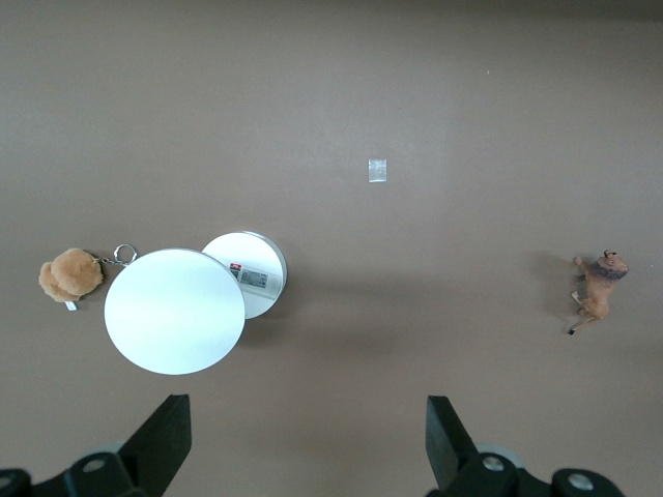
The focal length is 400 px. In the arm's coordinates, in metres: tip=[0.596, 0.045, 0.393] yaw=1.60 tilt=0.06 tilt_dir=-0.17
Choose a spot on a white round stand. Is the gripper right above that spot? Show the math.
White round stand: pixel (250, 254)
Going straight down, the gripper lands at: (331, 254)
Error right in the image ~ -0.106 m
Error up in the image ~ 0.008 m
Image right, in the arm's axes = (cos(yaw), sin(yaw)) = (cos(1.60), sin(1.60)) = (-0.029, 1.000)
Image up, in the arm's axes = (-sin(yaw), cos(yaw)) = (-1.000, -0.029)
Move = error right * image right + error up * image up = -0.106 * (-0.029, 1.000) + 0.008 * (-1.000, -0.029) = (-0.005, -0.106) m
Target = tip + move = (0.596, 0.045) + (-0.005, -0.106) = (0.591, -0.061) m
Distance to move = sqrt((-0.005)**2 + (-0.106)**2) = 0.106 m
Lined up (within 0.02 m)? 0.106 >= 0.02, so no
